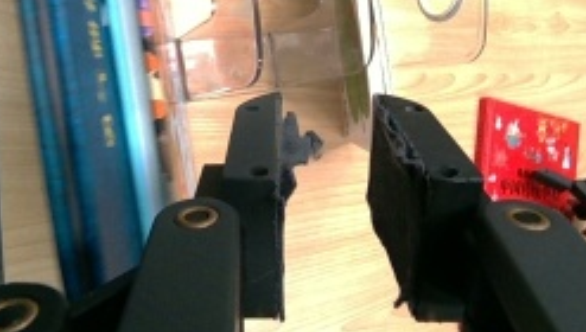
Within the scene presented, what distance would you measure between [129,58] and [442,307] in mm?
82

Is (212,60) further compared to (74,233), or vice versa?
(212,60)

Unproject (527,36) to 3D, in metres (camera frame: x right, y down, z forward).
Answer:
(0.274, -0.152, 0.600)

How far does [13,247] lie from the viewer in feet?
1.074

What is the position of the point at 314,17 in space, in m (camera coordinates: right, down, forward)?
(0.015, -0.105, 0.359)

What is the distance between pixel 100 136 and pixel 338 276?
0.381 m

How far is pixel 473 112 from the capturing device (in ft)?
1.813

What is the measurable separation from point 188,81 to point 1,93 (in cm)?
12.6

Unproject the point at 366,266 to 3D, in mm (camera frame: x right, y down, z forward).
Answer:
(67, 92, 482)

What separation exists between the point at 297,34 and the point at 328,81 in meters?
0.080

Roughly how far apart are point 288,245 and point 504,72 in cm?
32.7

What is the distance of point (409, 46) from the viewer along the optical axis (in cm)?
49.2

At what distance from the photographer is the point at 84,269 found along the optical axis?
0.100 metres

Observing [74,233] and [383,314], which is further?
[383,314]

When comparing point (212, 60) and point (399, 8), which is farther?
point (399, 8)

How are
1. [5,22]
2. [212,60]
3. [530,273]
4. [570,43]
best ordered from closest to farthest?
[530,273], [5,22], [212,60], [570,43]

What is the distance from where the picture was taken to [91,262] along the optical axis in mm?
104

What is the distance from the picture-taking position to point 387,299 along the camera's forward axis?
0.498 metres

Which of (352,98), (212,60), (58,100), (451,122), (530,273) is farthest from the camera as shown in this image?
(451,122)

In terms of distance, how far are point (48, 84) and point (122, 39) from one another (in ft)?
0.063

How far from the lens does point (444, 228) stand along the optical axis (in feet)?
0.284

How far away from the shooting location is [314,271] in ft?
1.483

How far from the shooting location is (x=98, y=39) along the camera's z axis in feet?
0.352
